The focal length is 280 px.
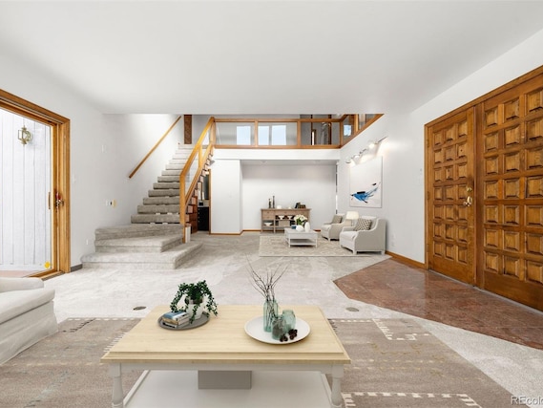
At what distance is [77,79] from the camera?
3.82 meters

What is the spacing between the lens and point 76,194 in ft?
15.0

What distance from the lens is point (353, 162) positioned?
836cm

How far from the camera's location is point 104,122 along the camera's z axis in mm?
5370

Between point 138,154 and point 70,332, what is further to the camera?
point 138,154

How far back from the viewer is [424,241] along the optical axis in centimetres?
480

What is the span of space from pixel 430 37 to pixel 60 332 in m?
4.44

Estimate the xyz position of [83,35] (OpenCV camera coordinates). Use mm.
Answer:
(-1901, -1696, 2771)

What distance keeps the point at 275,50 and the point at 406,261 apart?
4.41 m

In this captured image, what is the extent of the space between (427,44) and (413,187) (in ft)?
9.09

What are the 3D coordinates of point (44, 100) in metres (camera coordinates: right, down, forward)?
(-3.20, -1.45, 3.86)

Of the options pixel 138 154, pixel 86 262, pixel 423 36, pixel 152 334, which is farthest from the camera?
pixel 138 154

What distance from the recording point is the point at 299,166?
1125 cm

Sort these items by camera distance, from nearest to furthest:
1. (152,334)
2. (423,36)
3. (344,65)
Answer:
(152,334), (423,36), (344,65)

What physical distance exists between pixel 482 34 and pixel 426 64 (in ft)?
2.04

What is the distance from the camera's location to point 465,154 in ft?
12.7

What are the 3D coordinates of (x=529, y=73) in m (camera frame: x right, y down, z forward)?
(2.66, -1.35, 2.90)

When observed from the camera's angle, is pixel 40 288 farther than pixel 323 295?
No

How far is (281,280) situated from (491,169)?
118 inches

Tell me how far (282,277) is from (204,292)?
2.60 meters

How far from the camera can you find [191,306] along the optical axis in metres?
1.63

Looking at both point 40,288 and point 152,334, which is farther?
point 40,288

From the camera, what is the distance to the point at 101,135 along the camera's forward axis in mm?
5296
